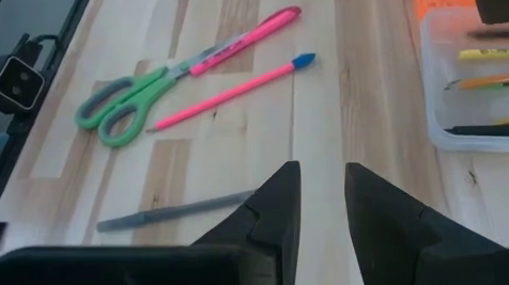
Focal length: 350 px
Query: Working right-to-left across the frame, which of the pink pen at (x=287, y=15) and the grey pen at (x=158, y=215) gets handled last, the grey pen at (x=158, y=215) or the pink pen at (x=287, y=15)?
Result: the grey pen
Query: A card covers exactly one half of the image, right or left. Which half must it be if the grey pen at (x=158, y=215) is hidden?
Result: left
